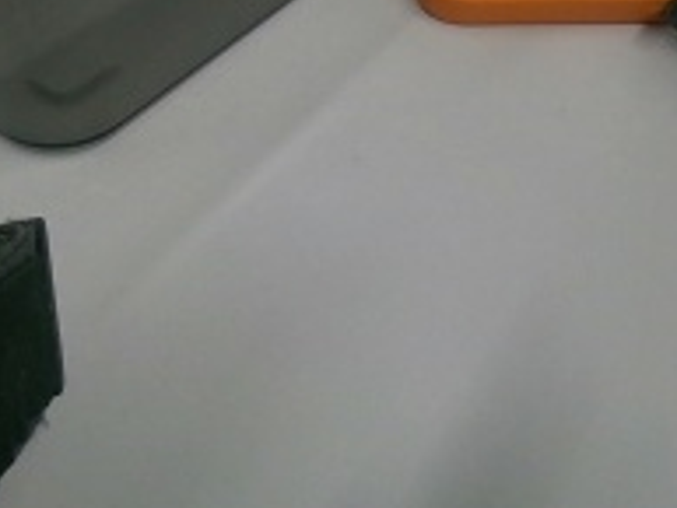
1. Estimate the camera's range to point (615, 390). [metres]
Roughly 0.18m.
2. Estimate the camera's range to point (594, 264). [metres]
Roughly 0.20m.
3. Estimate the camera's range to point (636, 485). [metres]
Roughly 0.17m.
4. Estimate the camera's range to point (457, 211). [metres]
Roughly 0.21m.
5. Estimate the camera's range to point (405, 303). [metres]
Roughly 0.19m.
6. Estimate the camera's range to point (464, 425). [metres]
Roughly 0.17m.
